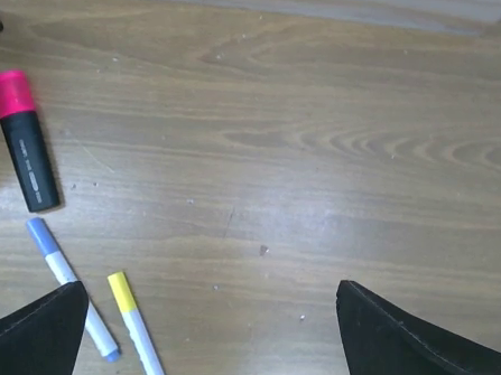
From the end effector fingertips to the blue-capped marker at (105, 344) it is 0.207 metres.
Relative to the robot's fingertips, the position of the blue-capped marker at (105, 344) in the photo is lower.
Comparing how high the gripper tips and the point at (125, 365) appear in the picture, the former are higher.
